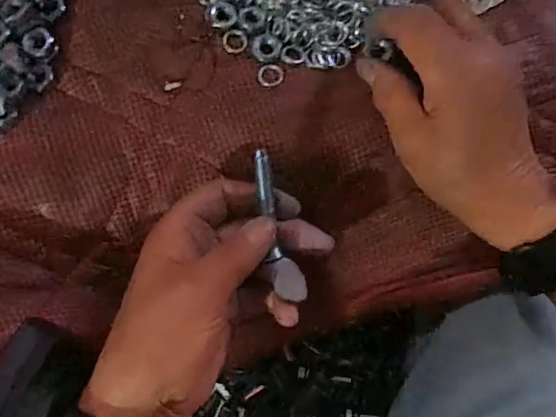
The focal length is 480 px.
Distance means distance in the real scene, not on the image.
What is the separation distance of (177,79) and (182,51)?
1.8cm

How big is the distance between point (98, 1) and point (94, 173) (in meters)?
0.103

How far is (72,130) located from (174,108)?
0.059 metres

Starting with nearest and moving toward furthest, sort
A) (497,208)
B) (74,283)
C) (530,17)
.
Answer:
(497,208)
(74,283)
(530,17)

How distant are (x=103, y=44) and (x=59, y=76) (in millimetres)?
31

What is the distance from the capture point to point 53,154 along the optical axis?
0.872 feet

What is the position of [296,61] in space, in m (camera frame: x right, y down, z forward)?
(0.011, -0.087, 0.283)

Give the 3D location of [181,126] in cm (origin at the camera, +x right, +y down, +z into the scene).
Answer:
(-5.6, -4.7, 27.4)

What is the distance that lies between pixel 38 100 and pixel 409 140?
0.673 feet

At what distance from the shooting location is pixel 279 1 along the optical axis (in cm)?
27.8

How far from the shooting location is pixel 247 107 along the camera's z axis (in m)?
0.278

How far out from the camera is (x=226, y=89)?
27.7cm

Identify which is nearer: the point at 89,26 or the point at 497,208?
the point at 497,208

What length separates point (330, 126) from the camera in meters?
0.281

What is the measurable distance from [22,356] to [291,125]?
188mm

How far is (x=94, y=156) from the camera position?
270 millimetres

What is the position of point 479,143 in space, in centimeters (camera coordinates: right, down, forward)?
(9.7, -3.1, 23.4)

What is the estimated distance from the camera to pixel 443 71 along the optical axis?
23.8 centimetres

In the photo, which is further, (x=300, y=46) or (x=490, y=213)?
(x=300, y=46)

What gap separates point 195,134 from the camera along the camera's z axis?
27.4 centimetres

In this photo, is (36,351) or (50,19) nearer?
(36,351)

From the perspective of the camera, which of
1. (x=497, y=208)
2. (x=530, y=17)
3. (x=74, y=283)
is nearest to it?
(x=497, y=208)

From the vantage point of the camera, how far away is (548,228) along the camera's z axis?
0.235m
